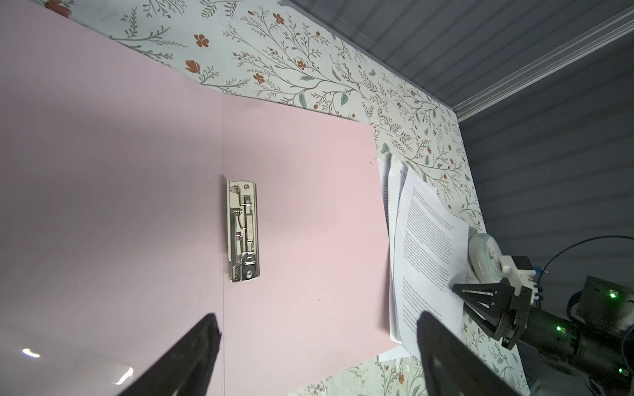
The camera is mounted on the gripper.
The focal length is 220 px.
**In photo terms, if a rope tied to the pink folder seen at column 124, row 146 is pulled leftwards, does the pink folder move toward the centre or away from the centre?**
away from the centre

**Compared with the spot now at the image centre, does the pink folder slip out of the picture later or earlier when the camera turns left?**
later

